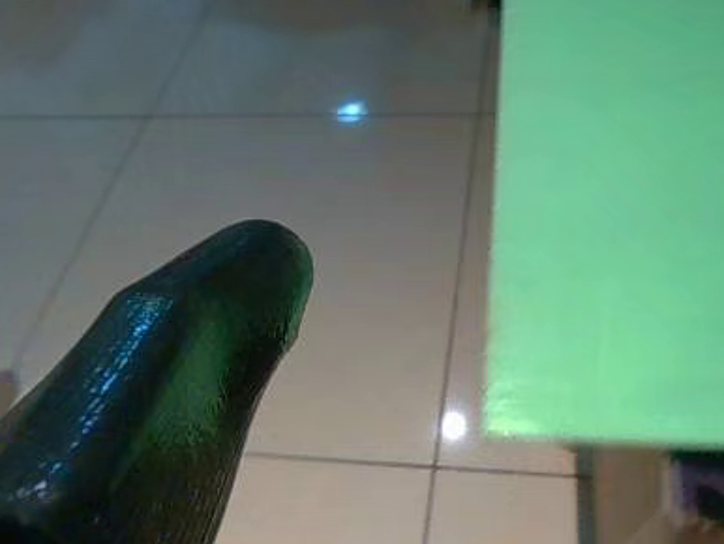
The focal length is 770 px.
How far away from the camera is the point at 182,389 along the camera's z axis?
2.91 inches

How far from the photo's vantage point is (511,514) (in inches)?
30.87

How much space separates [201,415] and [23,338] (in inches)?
40.41

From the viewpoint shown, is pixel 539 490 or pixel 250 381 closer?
pixel 250 381

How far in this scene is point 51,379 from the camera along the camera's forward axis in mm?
72

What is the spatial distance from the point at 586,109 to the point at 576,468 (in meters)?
0.58

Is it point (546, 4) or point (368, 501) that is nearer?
point (546, 4)

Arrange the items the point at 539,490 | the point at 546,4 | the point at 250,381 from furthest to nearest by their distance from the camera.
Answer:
1. the point at 539,490
2. the point at 546,4
3. the point at 250,381

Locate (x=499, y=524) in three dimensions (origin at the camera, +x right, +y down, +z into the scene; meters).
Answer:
(0.142, 0.256, 0.781)

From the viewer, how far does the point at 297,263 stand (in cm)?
10.8

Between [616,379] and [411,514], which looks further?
[411,514]

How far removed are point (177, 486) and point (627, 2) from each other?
329 mm

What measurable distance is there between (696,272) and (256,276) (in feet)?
0.64

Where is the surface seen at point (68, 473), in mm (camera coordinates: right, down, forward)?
(-22, 15, 63)

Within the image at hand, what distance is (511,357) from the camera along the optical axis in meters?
0.24

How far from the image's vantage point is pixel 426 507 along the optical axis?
2.645 feet

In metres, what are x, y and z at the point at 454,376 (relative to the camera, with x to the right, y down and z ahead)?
(0.108, 0.118, 0.871)

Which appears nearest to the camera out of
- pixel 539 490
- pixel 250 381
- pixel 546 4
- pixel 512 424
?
pixel 250 381

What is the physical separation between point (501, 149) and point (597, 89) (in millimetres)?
52

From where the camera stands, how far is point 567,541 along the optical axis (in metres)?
0.76

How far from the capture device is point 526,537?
0.77m

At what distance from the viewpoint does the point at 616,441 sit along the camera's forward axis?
0.22 m

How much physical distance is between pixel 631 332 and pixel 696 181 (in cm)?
7.2
